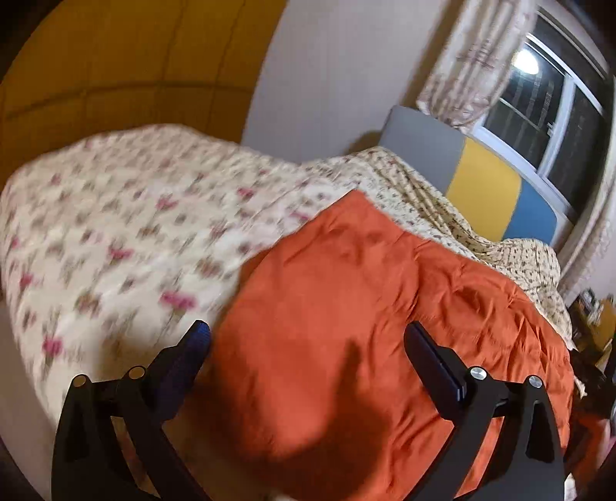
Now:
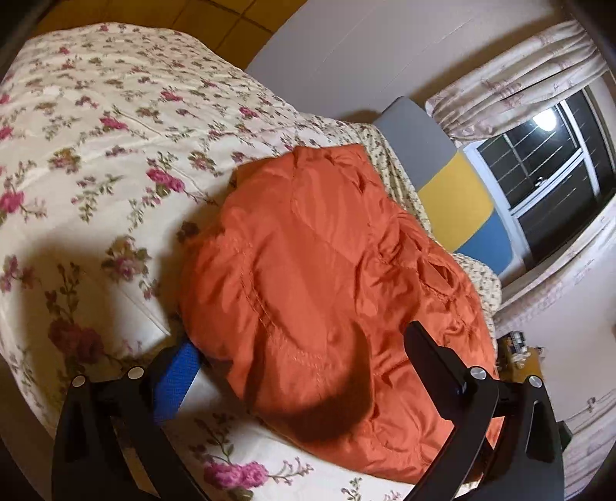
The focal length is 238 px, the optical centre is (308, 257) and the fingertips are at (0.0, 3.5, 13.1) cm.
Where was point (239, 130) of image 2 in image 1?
[239, 218]
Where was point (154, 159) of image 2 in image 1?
[163, 283]
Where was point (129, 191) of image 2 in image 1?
[148, 323]
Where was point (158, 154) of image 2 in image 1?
[166, 276]
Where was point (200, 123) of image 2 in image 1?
[200, 225]
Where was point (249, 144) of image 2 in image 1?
[252, 231]
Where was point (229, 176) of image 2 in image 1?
[237, 276]
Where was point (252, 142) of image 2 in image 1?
[254, 227]
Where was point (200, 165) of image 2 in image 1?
[207, 275]
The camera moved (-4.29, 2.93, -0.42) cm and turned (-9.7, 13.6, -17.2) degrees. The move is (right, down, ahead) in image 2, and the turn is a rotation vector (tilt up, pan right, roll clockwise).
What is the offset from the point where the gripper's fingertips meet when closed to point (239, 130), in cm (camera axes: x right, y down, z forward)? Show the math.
Same point in image 1: (239, 218)
Lens distortion: too large to triangulate
Depth ≈ 27.4 cm
Right of the camera ≈ -9.0 cm
Down from the camera ≈ -16.8 cm
From the fingertips = (right, down, depth) - fingertips = (-9.0, -16.8, 27.4) - (0.0, 3.5, 13.1) = (-9.0, -20.3, 14.3) cm
Between the fingers? no
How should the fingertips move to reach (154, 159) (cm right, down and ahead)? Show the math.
Same point in image 1: (163, 283)
Lens distortion: too large to triangulate
Depth ≈ 15.7 cm
Right of the camera ≈ -12.9 cm
Down from the camera ≈ -8.2 cm
From the fingertips = (right, down, depth) - fingertips = (-12.9, -8.2, 15.7) - (0.0, 3.5, 13.1) = (-12.9, -11.7, 2.6) cm
Between the fingers? no
